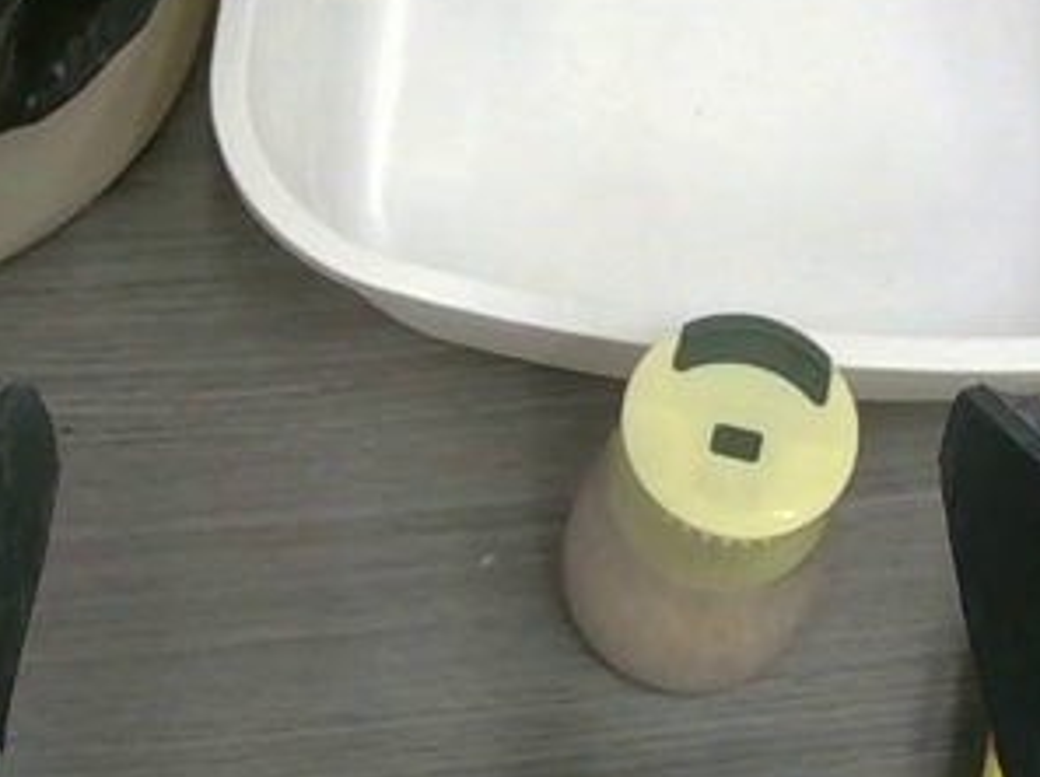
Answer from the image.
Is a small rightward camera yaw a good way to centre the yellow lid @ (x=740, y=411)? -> Yes
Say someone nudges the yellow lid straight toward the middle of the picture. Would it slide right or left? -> Left
